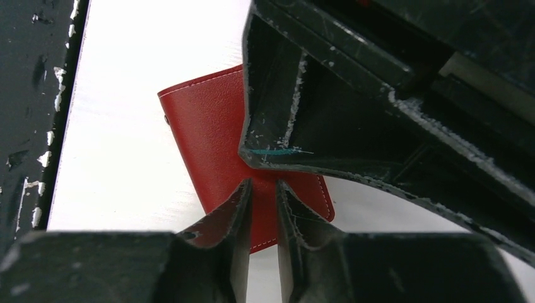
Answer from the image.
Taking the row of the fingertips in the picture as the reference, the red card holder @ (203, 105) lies above it.
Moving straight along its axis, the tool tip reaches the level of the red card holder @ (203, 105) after 0.032 m.
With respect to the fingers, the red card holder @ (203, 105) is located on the left.
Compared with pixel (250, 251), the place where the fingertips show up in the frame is higher.
